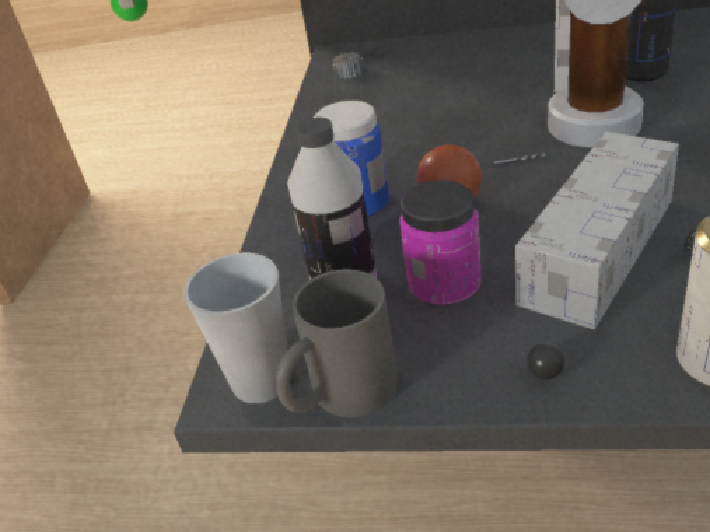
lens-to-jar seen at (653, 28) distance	892 mm
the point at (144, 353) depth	1643 mm
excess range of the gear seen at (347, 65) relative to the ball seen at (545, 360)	505 mm
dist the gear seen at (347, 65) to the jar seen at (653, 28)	409 mm
